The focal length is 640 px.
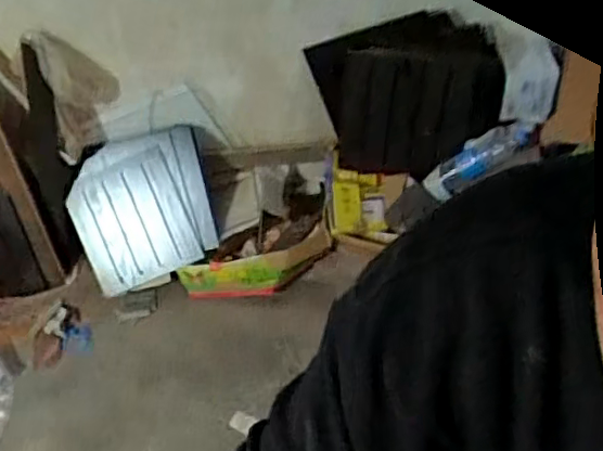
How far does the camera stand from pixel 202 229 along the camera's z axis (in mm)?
1678

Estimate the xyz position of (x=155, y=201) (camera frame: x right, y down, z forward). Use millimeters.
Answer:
(-384, -64, 1688)

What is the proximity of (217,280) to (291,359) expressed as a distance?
0.277 meters

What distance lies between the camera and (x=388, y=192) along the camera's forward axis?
156.9cm

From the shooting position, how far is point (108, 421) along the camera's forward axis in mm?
1608

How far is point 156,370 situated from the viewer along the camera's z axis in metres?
1.657

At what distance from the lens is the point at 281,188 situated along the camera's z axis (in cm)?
175.0

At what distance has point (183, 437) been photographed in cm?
145.0

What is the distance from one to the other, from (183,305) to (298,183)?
46.0 centimetres

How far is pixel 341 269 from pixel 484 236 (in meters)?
1.567

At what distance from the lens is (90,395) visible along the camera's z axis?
1.639 meters

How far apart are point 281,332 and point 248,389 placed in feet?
0.548

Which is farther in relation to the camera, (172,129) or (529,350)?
(172,129)

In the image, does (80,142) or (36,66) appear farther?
(80,142)

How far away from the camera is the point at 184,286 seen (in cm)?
169.8

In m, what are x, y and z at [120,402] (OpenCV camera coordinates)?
(-0.458, 0.450, 1.625)

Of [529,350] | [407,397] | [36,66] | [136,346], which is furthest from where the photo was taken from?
[136,346]

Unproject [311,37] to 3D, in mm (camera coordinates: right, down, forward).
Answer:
(23, -412, 1404)

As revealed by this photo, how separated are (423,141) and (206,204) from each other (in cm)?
59.9

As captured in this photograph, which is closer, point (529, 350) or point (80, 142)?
point (529, 350)

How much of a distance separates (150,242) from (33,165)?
0.388 m

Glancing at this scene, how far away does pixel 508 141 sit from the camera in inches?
57.42

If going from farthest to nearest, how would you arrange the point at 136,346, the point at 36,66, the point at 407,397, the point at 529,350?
the point at 136,346
the point at 36,66
the point at 407,397
the point at 529,350
